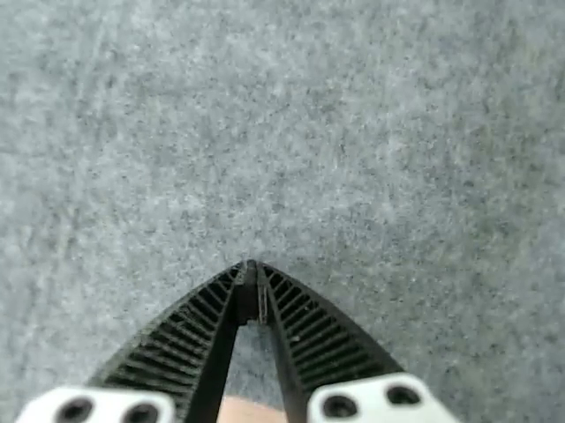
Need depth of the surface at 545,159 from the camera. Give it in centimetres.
Roughly 13.2 cm
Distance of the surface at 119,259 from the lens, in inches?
Roughly 5.9 in
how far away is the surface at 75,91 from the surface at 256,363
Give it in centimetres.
Roughly 12.1 cm
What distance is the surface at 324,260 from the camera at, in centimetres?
Roughly 14.1 cm
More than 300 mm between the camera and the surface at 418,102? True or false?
False
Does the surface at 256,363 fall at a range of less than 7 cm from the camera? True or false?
False
